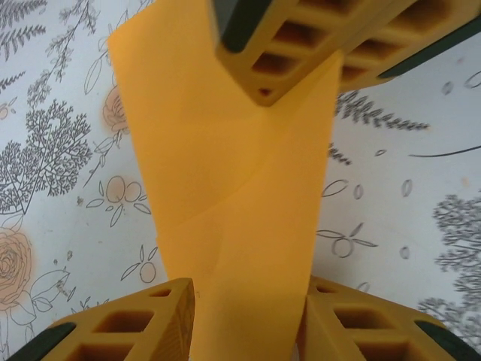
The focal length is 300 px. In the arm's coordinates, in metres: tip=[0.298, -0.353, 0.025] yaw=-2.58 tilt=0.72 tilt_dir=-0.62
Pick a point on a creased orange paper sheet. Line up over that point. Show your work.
Creased orange paper sheet: pixel (233, 168)
Going straight down, the gripper lands at: (246, 289)
Gap right in the picture ≈ -0.006 m
Gap up in the picture ≈ 0.041 m
Picture right, in the arm's axes = (cos(yaw), sin(yaw)) = (cos(-2.58), sin(-2.58)) = (-0.846, -0.533)
Picture up, in the arm's axes = (-sin(yaw), cos(yaw)) = (0.533, -0.846)
Move = gap right × picture right + gap up × picture up = -0.006 × (-0.846, -0.533) + 0.041 × (0.533, -0.846) = (0.027, -0.031) m
Target = tip + move = (0.298, -0.353) + (0.027, -0.031) = (0.325, -0.384) m
Distance to move = √(0.027² + (-0.031)²) = 0.041 m
Lined up already (within 0.02 m)? 0.041 ≥ 0.02, so no
